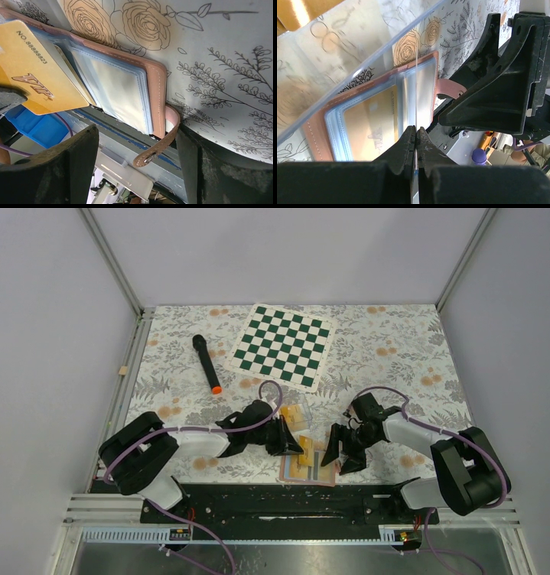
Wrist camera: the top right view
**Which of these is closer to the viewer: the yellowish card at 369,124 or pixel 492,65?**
the yellowish card at 369,124

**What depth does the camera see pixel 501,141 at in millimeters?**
1334 mm

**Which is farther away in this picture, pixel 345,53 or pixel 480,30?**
pixel 480,30

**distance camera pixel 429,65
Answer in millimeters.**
214 mm

